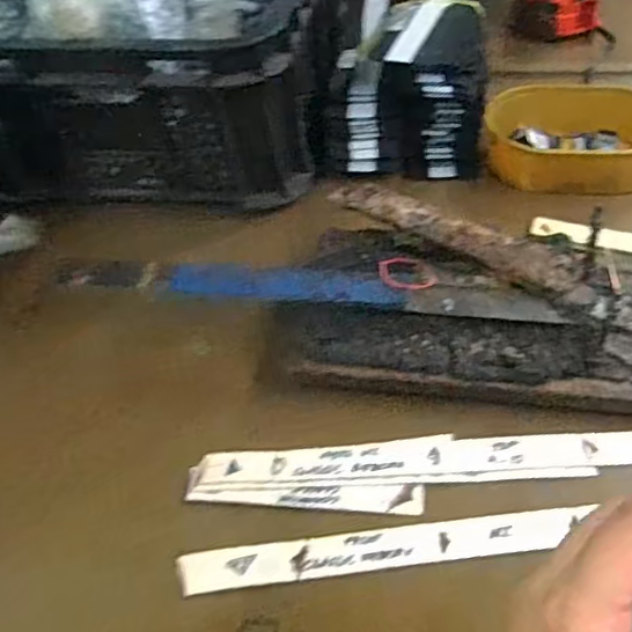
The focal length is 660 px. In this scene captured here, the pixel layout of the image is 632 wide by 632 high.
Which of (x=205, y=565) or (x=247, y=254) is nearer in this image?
(x=205, y=565)

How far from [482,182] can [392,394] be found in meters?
0.308

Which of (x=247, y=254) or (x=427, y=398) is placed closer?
(x=427, y=398)

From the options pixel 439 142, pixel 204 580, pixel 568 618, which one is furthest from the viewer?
pixel 439 142

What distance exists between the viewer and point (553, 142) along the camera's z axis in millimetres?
702

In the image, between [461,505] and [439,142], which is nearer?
[461,505]

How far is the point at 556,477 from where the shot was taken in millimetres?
461

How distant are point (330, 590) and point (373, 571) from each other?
0.096ft

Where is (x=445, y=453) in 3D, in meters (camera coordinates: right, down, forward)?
(0.094, 0.099, 0.480)

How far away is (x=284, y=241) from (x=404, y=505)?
334mm

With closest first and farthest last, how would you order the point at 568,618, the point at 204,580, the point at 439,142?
1. the point at 568,618
2. the point at 204,580
3. the point at 439,142

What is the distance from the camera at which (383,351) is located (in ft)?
1.659

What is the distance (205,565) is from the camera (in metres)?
0.459

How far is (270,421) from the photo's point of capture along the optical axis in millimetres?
518

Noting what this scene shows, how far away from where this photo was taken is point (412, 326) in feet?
1.690

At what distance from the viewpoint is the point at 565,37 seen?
87.3 cm

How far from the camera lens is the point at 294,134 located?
66.5 cm

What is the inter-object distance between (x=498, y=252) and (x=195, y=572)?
31.1 cm

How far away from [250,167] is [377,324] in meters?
0.249

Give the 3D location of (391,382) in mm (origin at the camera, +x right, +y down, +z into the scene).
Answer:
(58, 50, 497)

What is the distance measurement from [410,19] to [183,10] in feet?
0.775

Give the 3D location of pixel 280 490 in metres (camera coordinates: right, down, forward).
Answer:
(-0.023, 0.122, 0.484)

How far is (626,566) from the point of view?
0.191m
